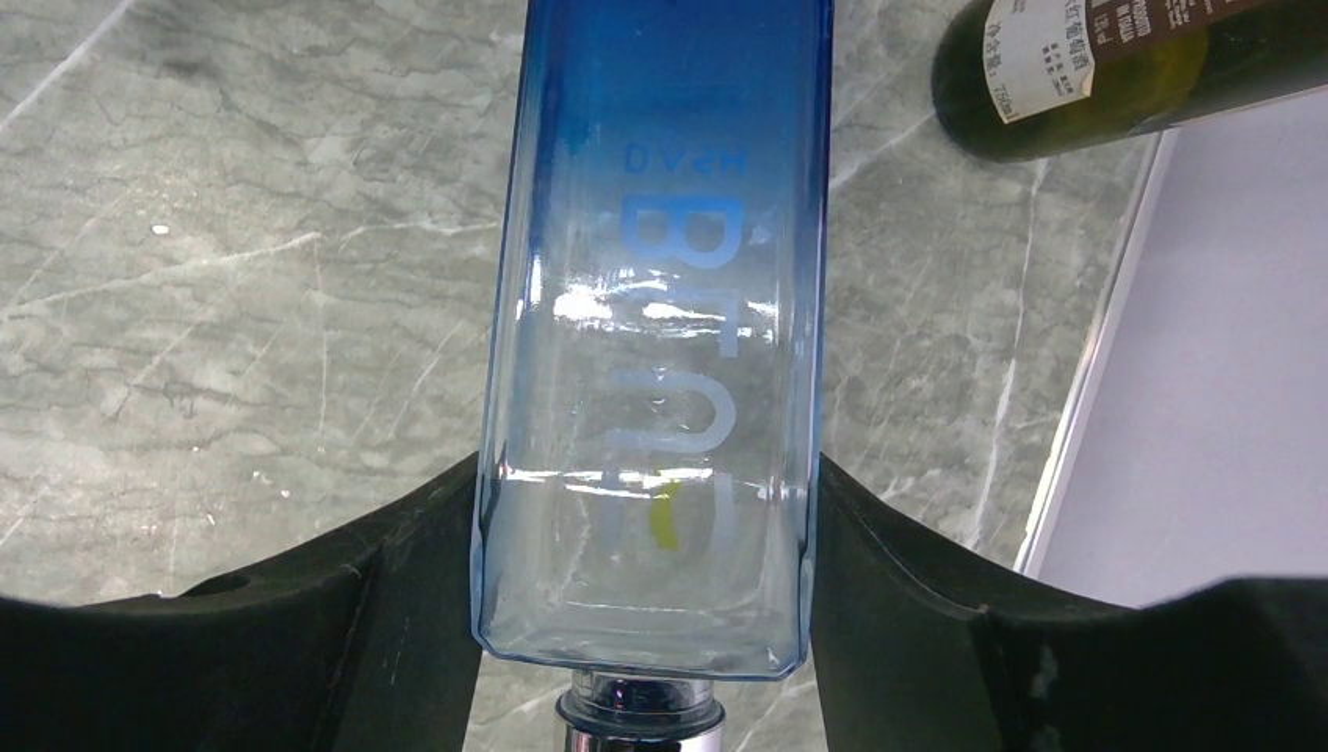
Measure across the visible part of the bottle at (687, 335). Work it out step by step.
Physical size ≈ 5.8 cm
Opposite edges: (494, 327), (820, 342)
Size in the image = √((820 - 494)² + (342 - 327)²) = 326 px
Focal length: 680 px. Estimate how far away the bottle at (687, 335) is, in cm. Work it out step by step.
Distance = focal length × physical size / size in the image = 680 × 5.8 / 326 = 12.1 cm
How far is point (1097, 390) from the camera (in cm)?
35.5
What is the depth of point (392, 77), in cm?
23.6
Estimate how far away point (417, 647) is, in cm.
9.5
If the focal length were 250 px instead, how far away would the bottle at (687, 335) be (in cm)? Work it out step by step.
Distance = focal length × physical size / size in the image = 250 × 5.8 / 326 = 4.4 cm
